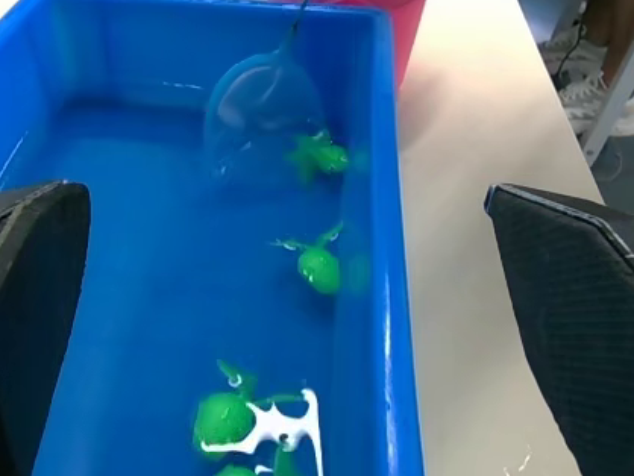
distance the spot at (355, 0) to the spot at (2, 443) (millimetres)	285
the spot at (425, 140) camera depth (millimetres)	366
camera depth of the spot at (91, 23) (millimetres)	305
the spot at (425, 140) to the spot at (190, 432) straight line (millimetres)	232
distance from camera to the spot at (58, 284) (millimetres)	77
the spot at (2, 443) vs the spot at (405, 297) closest	spot at (2, 443)
viewer distance to the spot at (355, 0) (millimetres)	302
